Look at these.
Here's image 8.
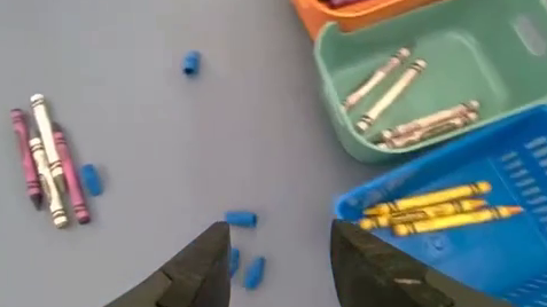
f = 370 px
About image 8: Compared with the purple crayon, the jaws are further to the right in the image.
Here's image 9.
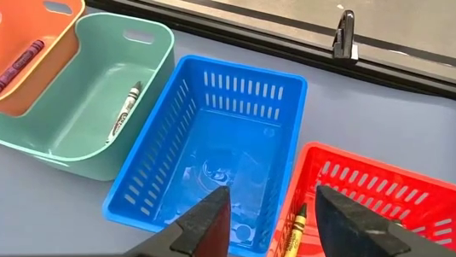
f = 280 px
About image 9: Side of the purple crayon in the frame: left.
